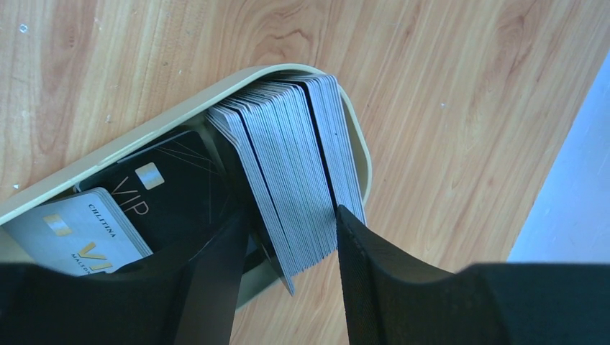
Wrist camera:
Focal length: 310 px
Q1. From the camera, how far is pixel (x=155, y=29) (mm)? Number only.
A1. 146

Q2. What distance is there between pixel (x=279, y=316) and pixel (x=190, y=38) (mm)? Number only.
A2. 199

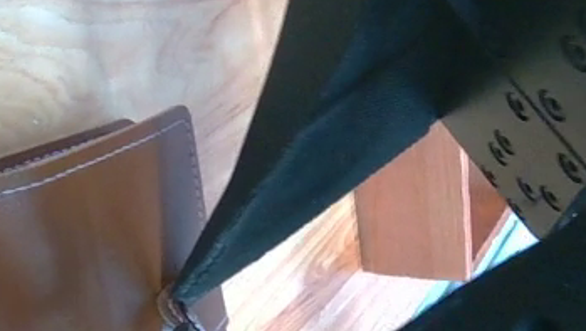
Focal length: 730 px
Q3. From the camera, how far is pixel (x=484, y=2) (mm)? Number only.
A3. 130

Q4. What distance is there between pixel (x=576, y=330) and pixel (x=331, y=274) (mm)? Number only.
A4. 210

